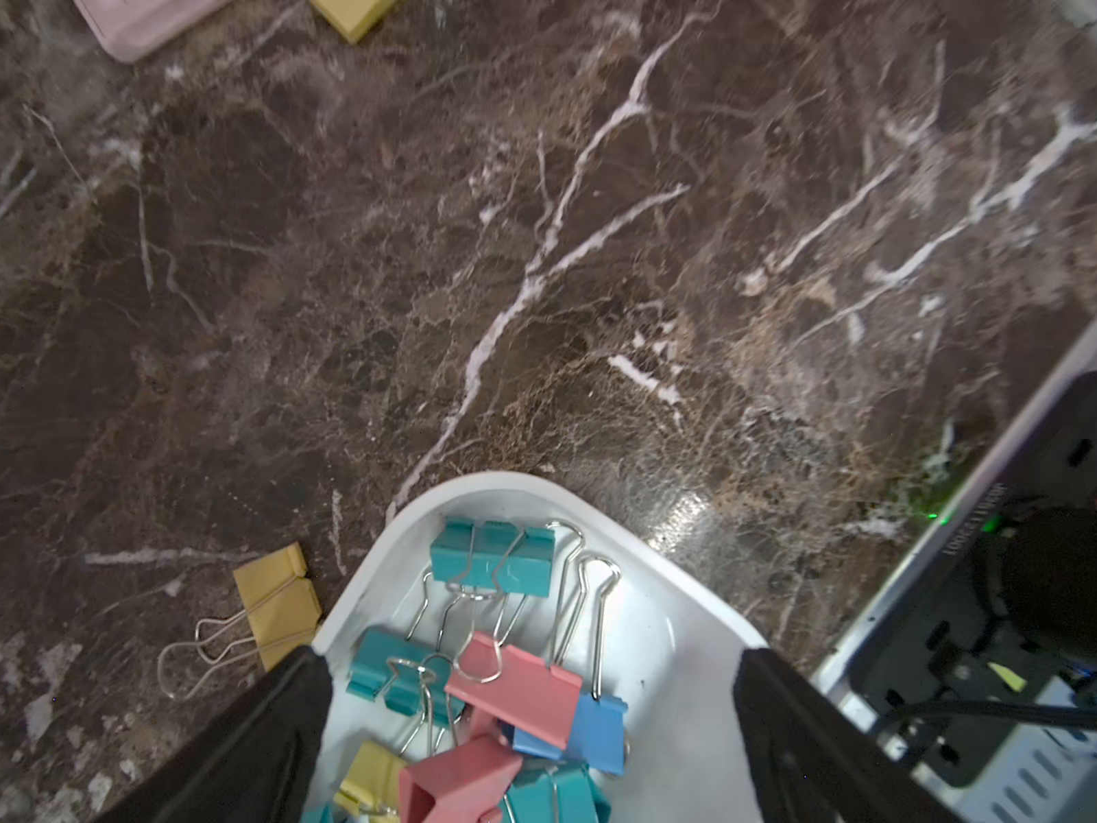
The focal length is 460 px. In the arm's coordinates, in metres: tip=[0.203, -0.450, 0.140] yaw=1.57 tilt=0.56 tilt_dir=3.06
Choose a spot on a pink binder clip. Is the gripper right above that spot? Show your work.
Pink binder clip: pixel (530, 693)
Where the gripper would land: (519, 562)
Gap right in the image ≈ 0.005 m
Gap up in the image ≈ -0.047 m
Image right, in the arm's axes = (cos(yaw), sin(yaw)) = (cos(1.57), sin(1.57)) = (0.001, 1.000)
Image up, in the arm's axes = (-sin(yaw), cos(yaw)) = (-1.000, 0.001)
Move = gap right · image right + gap up · image up = 0.005 · (0.001, 1.000) + (-0.047) · (-1.000, 0.001) = (0.047, 0.005) m
Goal = tip + move = (0.203, -0.450) + (0.047, 0.005) = (0.250, -0.445) m
Length of the move = √(0.047² + 0.005²) = 0.047 m
Lined up (within 0.02 m)? 0.047 ≥ 0.02, so no
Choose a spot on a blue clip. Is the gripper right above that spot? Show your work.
Blue clip: pixel (471, 550)
Where the gripper would land: (519, 562)
Gap right in the image ≈ -0.020 m
Gap up in the image ≈ 0.004 m
Image right, in the arm's axes = (cos(yaw), sin(yaw)) = (cos(1.57), sin(1.57)) = (0.001, 1.000)
Image up, in the arm's axes = (-sin(yaw), cos(yaw)) = (-1.000, 0.001)
Move = gap right · image right + gap up · image up = -0.020 · (0.001, 1.000) + 0.004 · (-1.000, 0.001) = (-0.004, -0.020) m
Goal = tip + move = (0.203, -0.450) + (-0.004, -0.020) = (0.199, -0.470) m
Length of the move = √((-0.004)² + (-0.020)²) = 0.02040 m
Lined up (within 0.02 m)? 0.02040 ≥ 0.02, so no
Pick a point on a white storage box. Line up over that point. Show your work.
White storage box: pixel (677, 636)
Where the gripper would land: (519, 562)
Gap right in the image ≈ 0.075 m
Gap up in the image ≈ -0.037 m
Image right, in the arm's axes = (cos(yaw), sin(yaw)) = (cos(1.57), sin(1.57)) = (0.001, 1.000)
Image up, in the arm's axes = (-sin(yaw), cos(yaw)) = (-1.000, 0.001)
Move = gap right · image right + gap up · image up = 0.075 · (0.001, 1.000) + (-0.037) · (-1.000, 0.001) = (0.037, 0.075) m
Goal = tip + move = (0.203, -0.450) + (0.037, 0.075) = (0.240, -0.375) m
Length of the move = √(0.037² + 0.075²) = 0.084 m
Lined up to begin with (within 0.02 m)? 0.084 ≥ 0.02, so no
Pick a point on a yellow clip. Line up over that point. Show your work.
Yellow clip: pixel (370, 786)
Where the gripper would land: (519, 562)
Gap right in the image ≈ -0.062 m
Gap up in the image ≈ -0.090 m
Image right, in the arm's axes = (cos(yaw), sin(yaw)) = (cos(1.57), sin(1.57)) = (0.001, 1.000)
Image up, in the arm's axes = (-sin(yaw), cos(yaw)) = (-1.000, 0.001)
Move = gap right · image right + gap up · image up = -0.062 · (0.001, 1.000) + (-0.090) · (-1.000, 0.001) = (0.090, -0.062) m
Goal = tip + move = (0.203, -0.450) + (0.090, -0.062) = (0.293, -0.512) m
Length of the move = √(0.090² + (-0.062)²) = 0.109 m
Lined up to begin with (within 0.02 m)? 0.109 ≥ 0.02, so no
